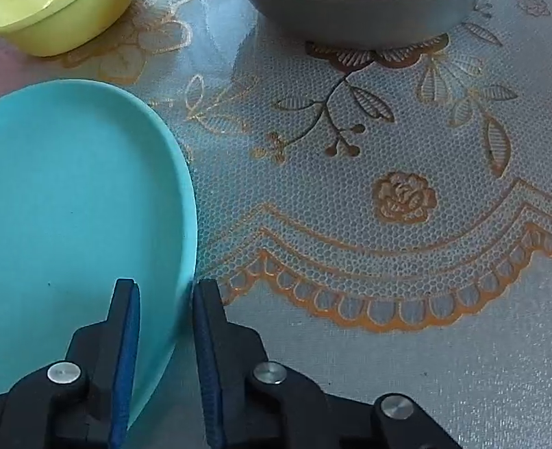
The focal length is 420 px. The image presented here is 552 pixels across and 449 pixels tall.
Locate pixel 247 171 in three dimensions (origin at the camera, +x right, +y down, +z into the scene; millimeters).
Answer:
(-11, -20, 157)

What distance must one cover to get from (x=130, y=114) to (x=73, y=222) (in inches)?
2.05

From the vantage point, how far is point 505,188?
0.136m

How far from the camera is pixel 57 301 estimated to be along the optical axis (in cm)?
13.9

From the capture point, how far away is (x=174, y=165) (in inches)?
5.76

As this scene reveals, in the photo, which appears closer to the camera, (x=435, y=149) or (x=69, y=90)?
(x=435, y=149)

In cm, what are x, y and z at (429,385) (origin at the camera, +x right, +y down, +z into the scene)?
(4.8, 4.7, 11.3)

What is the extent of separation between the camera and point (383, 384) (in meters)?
0.116

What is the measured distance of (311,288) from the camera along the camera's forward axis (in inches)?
5.25

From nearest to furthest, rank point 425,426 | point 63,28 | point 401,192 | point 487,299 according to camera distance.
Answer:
point 425,426, point 487,299, point 401,192, point 63,28

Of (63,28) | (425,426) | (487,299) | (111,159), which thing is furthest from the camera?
(63,28)

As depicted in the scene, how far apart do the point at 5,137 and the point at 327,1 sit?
0.172m

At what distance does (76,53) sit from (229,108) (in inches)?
4.71

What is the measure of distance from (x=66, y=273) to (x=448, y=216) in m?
0.139

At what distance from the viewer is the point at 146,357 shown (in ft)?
0.392

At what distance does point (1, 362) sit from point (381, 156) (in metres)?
0.162

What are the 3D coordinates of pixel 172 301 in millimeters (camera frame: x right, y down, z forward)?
(-31, 24, 126)

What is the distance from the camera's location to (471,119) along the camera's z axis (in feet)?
0.494

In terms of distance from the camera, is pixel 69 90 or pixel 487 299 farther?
pixel 69 90

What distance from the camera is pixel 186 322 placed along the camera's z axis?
0.431 feet

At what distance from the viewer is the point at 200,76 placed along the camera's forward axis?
18.6 centimetres

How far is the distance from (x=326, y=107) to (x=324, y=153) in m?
0.023

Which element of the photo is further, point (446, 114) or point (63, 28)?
point (63, 28)
